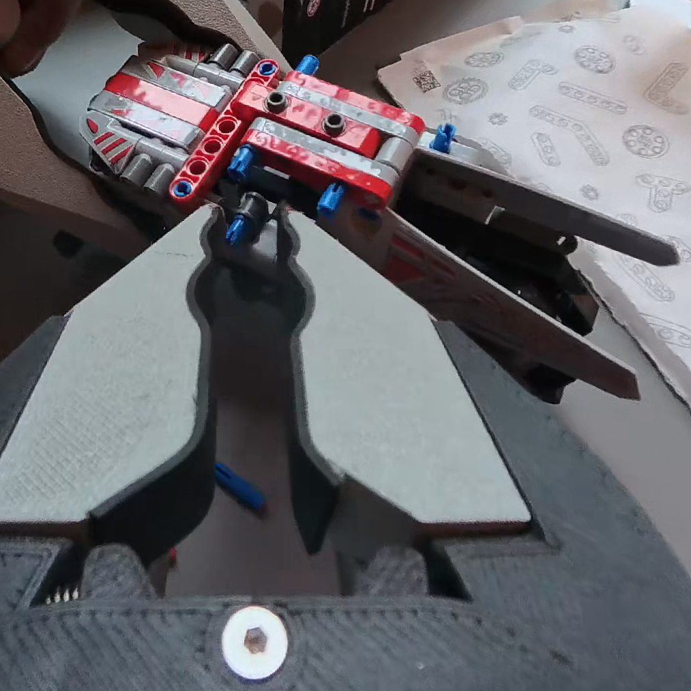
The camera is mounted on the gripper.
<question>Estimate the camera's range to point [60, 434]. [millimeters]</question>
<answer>Estimated at 71 millimeters.</answer>
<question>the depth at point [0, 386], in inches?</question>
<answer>I'd estimate 3.0 inches.</answer>
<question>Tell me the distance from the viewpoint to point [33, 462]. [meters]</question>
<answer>I'd say 0.067 meters.</answer>
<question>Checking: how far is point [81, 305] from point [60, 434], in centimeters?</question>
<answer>2.9 centimeters</answer>
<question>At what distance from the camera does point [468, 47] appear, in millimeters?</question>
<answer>It's 284 millimeters away.</answer>
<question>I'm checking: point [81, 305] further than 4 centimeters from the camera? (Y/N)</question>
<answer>Y.</answer>
